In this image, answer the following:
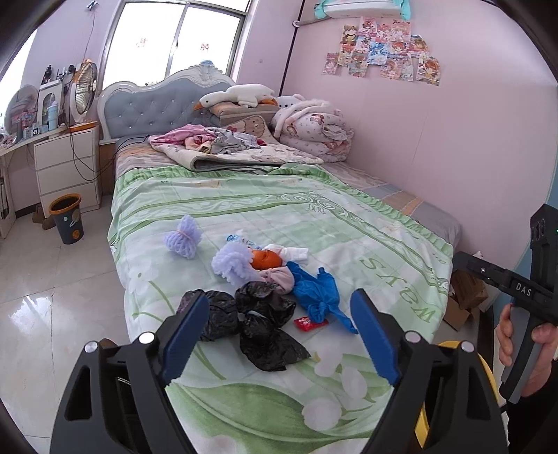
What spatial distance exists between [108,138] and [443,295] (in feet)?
7.623

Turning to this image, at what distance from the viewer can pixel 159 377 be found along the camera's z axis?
0.054 meters

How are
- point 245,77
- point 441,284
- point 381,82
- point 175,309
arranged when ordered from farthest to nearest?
point 245,77 → point 381,82 → point 441,284 → point 175,309

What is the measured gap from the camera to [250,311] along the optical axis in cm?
26.5

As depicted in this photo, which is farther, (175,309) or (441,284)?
(441,284)

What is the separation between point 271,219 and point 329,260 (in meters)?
0.200

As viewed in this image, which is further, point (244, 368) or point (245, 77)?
point (245, 77)

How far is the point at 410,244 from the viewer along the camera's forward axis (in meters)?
0.611

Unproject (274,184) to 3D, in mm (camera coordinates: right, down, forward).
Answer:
(-18, -207, 820)

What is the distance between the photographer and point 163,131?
5.168ft

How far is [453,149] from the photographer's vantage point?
1119 millimetres

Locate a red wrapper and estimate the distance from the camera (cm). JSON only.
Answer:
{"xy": [309, 322], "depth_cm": 28.2}

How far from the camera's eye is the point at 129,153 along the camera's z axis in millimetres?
914

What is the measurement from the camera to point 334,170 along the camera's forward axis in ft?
4.768

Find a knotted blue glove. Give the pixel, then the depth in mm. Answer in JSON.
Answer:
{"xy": [317, 293], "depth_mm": 306}

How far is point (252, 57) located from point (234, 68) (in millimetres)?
244

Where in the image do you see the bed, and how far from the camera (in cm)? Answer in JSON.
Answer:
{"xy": [314, 216], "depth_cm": 64.1}

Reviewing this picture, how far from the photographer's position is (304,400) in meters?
0.192

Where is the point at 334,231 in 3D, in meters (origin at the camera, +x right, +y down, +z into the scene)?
(0.153, -0.019, 0.582)

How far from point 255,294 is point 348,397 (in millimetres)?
188
